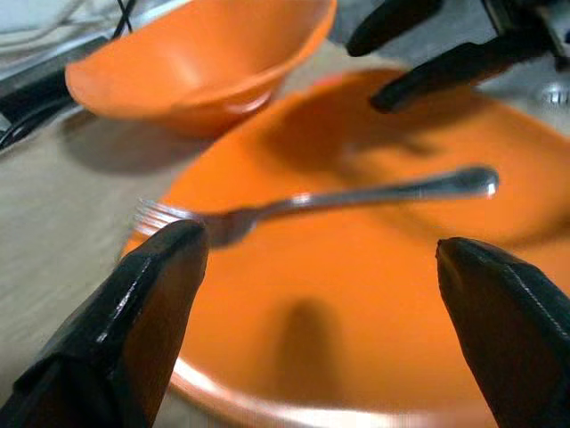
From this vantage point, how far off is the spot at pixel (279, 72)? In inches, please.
7.9 in

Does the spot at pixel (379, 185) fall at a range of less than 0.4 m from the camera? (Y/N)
Y

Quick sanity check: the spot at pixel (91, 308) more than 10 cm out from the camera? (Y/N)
N

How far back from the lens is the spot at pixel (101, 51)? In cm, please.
27.9 cm

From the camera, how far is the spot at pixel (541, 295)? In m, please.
0.065 m

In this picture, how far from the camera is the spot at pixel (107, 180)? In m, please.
0.257 m

